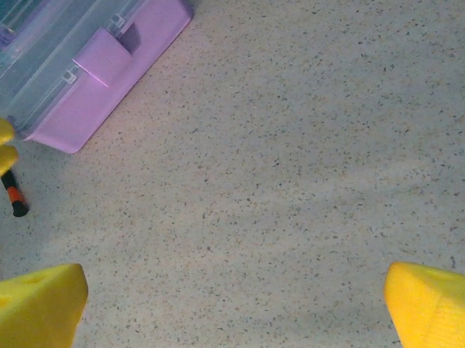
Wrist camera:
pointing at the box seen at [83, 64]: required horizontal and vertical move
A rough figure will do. Left by 158mm; up by 30mm.
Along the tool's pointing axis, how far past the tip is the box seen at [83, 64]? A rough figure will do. About 263mm.
